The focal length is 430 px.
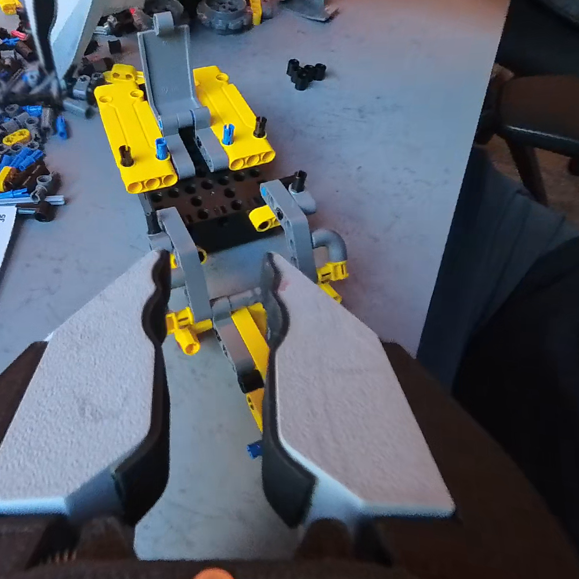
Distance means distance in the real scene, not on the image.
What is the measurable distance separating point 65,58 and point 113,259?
0.455ft

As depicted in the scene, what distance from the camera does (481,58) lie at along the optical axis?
347mm

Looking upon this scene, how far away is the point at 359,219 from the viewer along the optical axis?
9.39 inches

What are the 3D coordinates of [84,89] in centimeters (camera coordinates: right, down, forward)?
(-12.5, -12.0, 24.3)

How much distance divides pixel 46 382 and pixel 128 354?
17 mm

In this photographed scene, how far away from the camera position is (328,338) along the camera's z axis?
0.097 meters

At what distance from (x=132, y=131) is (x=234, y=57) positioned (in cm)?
13.8

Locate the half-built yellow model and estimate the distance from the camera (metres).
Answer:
(194,138), 0.207 metres

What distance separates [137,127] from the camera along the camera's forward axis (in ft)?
0.647

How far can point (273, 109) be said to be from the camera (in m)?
0.275

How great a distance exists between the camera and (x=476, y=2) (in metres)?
0.395

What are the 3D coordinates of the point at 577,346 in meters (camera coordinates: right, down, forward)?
(0.135, 0.028, 0.237)

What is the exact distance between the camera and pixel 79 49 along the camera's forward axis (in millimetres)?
237

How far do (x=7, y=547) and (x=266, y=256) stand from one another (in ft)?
0.307

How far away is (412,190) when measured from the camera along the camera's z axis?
25.8 centimetres
